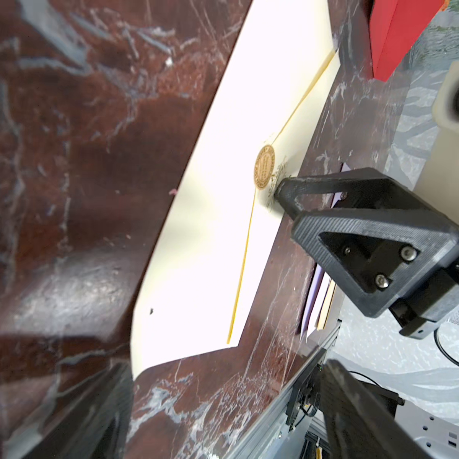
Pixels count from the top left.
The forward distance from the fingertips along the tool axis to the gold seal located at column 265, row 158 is 0.094 metres.
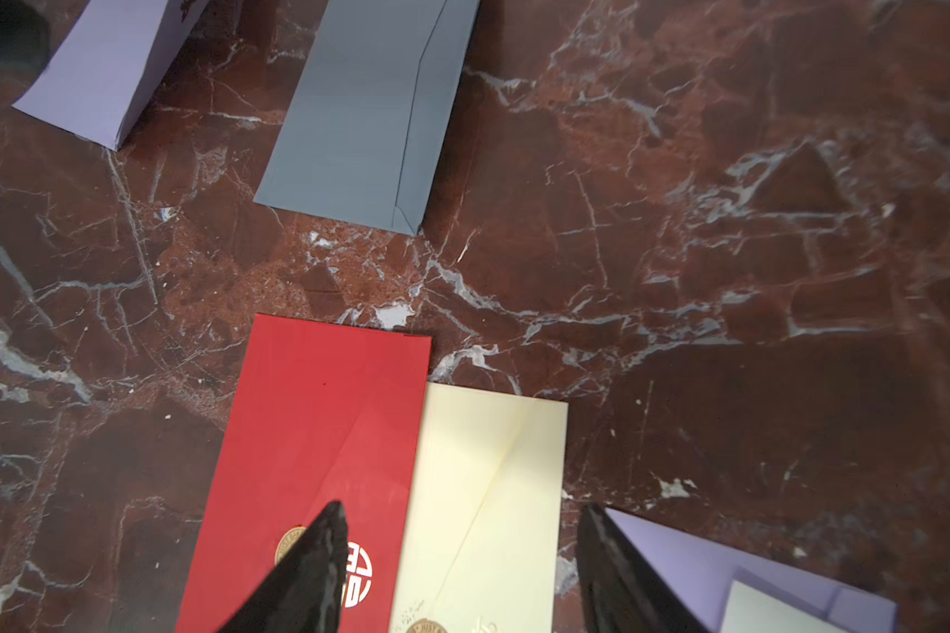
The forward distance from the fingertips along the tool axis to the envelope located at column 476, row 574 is 0.040 metres.
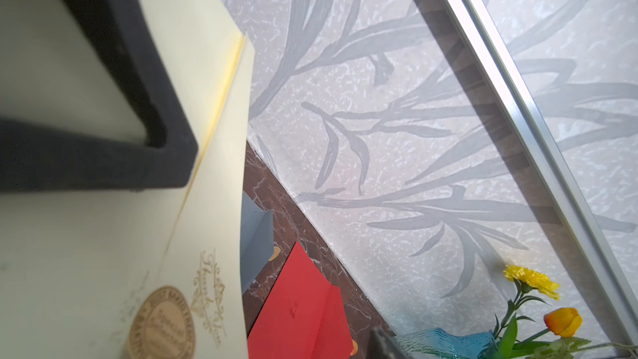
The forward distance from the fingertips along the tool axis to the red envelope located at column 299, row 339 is 0.181 metres.
